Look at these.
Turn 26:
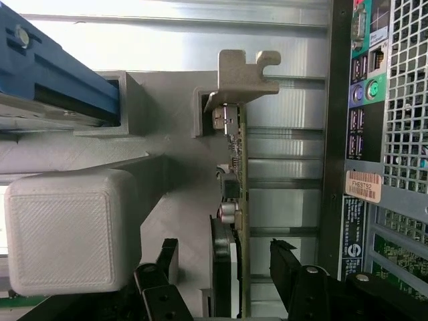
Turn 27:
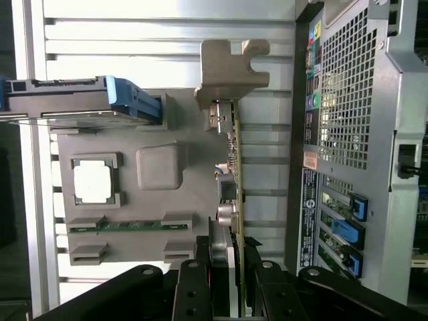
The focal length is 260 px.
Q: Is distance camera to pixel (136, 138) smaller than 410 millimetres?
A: Yep.
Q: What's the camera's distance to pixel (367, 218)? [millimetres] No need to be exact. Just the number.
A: 173
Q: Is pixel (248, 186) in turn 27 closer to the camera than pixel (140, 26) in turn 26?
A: Nope.
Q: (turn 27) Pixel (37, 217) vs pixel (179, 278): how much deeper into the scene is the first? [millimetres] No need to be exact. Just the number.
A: 238
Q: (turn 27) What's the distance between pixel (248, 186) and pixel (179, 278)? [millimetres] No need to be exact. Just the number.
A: 238
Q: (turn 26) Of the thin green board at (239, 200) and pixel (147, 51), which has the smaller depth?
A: thin green board at (239, 200)
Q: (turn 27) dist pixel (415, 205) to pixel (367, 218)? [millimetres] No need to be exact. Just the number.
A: 29
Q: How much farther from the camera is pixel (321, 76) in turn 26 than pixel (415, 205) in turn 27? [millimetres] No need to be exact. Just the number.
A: 53
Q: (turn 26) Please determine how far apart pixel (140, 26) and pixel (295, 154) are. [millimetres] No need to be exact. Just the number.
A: 156
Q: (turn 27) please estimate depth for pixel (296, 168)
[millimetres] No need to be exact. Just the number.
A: 304
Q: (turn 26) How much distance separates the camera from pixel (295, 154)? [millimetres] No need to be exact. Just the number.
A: 211
